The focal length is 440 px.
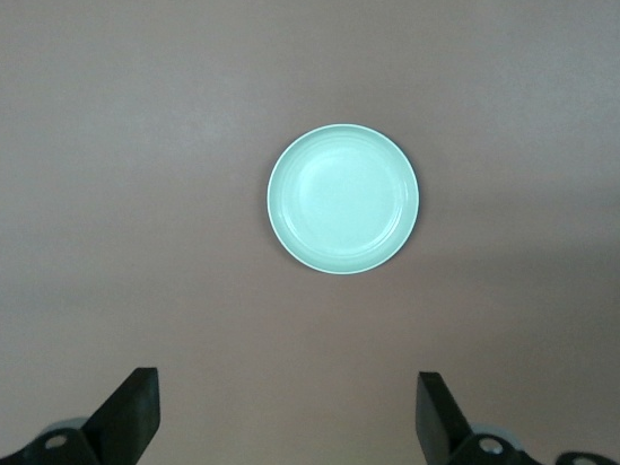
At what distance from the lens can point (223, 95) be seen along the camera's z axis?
1.929 feet

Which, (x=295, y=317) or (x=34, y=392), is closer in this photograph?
(x=295, y=317)

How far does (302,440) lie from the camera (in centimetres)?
67.0

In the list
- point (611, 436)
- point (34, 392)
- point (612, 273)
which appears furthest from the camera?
point (34, 392)

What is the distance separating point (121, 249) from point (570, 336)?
0.66 m

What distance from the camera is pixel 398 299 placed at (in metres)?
0.62

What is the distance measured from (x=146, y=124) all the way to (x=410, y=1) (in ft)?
1.27

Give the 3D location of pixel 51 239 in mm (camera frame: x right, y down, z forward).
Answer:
(-377, 11, 639)

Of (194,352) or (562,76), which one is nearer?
(562,76)

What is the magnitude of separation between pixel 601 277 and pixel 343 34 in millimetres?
485

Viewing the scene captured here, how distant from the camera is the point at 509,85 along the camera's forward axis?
563 millimetres

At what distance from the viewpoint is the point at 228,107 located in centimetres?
59.0

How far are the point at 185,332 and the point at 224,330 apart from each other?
5.8 centimetres

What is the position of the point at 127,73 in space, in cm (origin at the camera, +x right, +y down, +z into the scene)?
(-24.8, -21.5, 59.0)

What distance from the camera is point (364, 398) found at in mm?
652

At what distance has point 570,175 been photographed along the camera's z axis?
1.896 feet

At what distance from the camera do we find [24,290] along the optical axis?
0.66 metres

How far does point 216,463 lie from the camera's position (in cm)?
68.7

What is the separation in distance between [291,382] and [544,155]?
0.48 m

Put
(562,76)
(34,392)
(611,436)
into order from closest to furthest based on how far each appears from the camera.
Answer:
(562,76) < (611,436) < (34,392)

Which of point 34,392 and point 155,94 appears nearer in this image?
point 155,94

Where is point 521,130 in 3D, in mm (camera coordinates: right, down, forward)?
(280, -135, 572)

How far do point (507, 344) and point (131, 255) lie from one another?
1.830 ft
